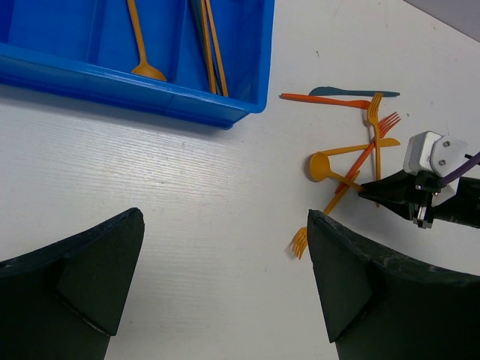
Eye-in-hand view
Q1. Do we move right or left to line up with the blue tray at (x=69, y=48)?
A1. Left

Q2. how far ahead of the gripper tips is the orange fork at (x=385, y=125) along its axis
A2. Approximately 30.3 centimetres

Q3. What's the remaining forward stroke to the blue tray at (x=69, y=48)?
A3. Approximately 22.6 centimetres

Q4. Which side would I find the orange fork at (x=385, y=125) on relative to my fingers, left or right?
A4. Right

